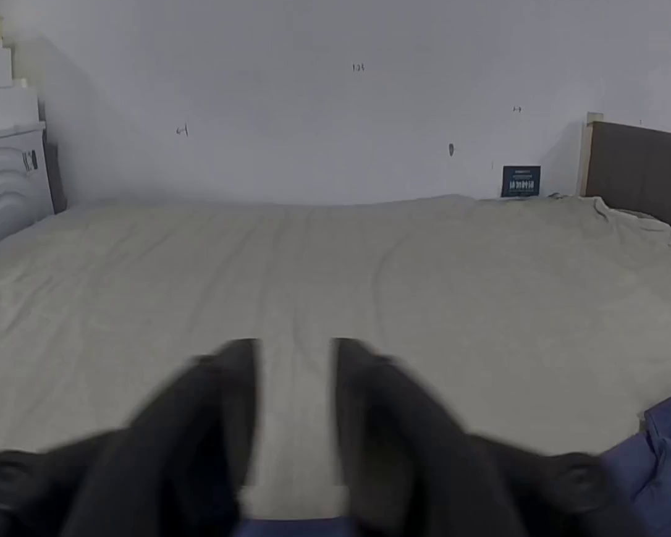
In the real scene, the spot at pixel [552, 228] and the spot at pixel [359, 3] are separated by 94 centimetres, point to point.
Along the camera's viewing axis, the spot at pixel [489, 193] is 125 centimetres out.
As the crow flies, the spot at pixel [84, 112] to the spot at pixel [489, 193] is 164 centimetres.
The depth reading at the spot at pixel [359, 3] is 93 centimetres.
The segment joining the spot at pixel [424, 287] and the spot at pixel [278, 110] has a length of 81 centimetres.
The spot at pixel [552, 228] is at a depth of 89 centimetres.
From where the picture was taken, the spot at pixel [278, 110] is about 109 centimetres away.
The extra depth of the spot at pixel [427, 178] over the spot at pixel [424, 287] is 56 centimetres.
